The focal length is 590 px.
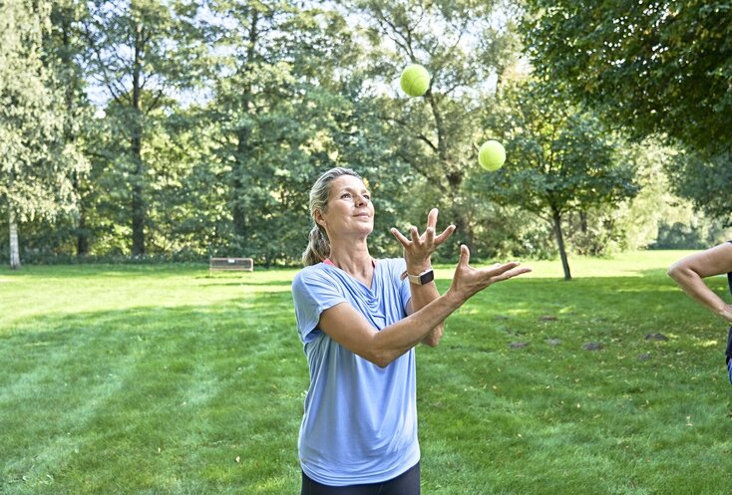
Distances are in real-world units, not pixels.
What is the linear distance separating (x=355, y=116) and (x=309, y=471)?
27761 mm

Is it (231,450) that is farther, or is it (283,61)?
(283,61)

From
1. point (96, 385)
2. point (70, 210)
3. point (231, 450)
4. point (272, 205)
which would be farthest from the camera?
point (272, 205)

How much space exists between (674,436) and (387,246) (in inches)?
988

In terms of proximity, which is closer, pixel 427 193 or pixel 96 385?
pixel 96 385

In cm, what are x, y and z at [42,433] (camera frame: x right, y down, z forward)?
(-298, 172, 545)

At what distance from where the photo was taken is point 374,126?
94.5 feet

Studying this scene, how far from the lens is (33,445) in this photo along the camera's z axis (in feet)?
16.9

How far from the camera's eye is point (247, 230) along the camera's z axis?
29.0 meters

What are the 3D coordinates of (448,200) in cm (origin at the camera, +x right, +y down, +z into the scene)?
(415, -237, 2992)

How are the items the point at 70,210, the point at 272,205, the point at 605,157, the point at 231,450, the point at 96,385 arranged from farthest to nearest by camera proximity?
1. the point at 272,205
2. the point at 70,210
3. the point at 605,157
4. the point at 96,385
5. the point at 231,450

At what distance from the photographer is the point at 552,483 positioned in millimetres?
4262

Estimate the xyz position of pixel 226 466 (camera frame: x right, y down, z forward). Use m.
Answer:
(-1.08, 1.71, 4.61)

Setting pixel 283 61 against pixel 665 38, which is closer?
pixel 665 38

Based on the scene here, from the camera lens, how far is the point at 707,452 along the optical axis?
4730 mm

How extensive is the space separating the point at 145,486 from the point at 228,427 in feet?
3.84

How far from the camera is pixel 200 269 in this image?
25.1 metres

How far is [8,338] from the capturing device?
964 cm

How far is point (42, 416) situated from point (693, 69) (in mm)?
9391

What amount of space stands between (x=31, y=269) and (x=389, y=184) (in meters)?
16.0

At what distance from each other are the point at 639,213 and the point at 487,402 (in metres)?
32.3

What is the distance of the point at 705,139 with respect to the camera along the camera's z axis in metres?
9.94

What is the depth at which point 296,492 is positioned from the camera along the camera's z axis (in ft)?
13.8
